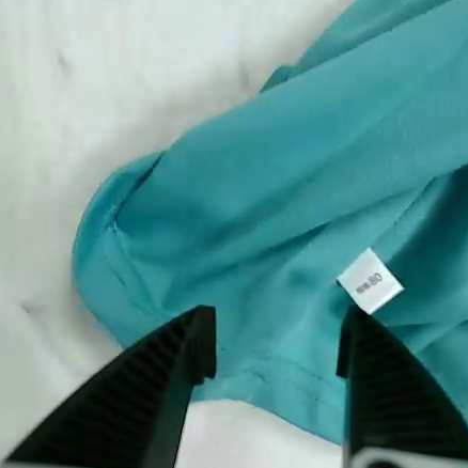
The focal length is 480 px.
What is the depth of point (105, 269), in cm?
16.8
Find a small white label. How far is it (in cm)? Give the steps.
Position in the image: (371, 281)
Edges: (352, 263), (385, 302)
Size in the image = √((385 - 352)² + (302 - 263)²) = 51 px
True size ≈ 1.8 cm
Depth = focal length · true size / size in the image = 480 · 1.8 / 51 = 16.9 cm
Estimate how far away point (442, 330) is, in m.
0.159
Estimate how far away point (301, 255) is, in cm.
16.0
